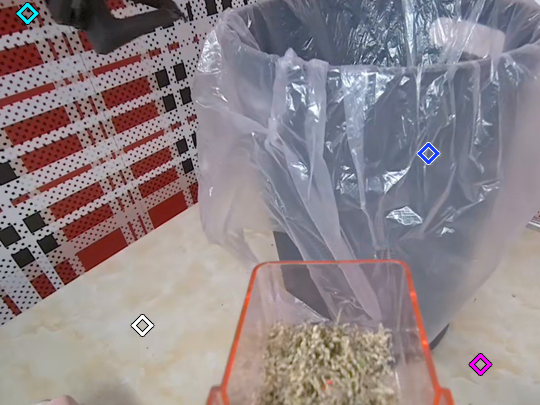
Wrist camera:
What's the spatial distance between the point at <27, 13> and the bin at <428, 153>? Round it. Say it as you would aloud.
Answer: forty-eight centimetres
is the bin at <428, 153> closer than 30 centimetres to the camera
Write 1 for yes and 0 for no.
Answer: 1
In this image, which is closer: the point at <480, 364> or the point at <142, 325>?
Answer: the point at <480, 364>
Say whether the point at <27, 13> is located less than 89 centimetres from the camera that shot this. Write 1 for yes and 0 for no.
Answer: 1
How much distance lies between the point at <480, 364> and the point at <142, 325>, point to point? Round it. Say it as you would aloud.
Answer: thirty-eight centimetres
